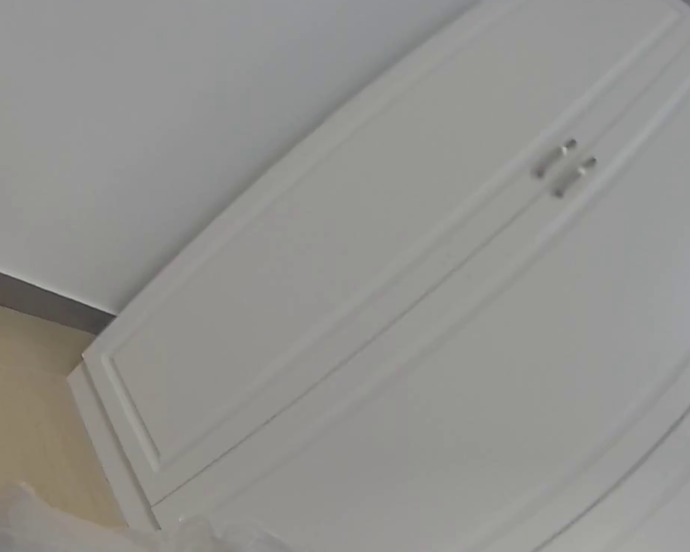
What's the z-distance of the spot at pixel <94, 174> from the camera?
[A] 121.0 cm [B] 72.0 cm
B

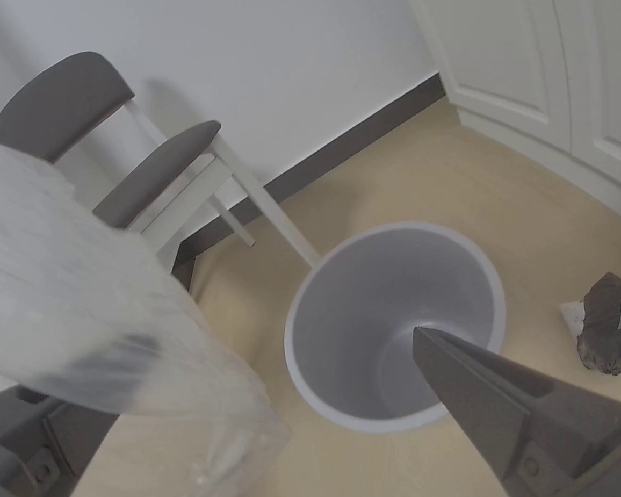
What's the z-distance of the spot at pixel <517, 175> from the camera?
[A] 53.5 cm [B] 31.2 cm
A

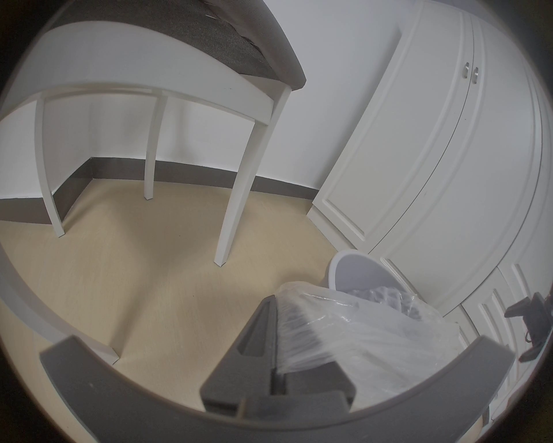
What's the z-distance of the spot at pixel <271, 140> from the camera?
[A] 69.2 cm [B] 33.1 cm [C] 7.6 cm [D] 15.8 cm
A

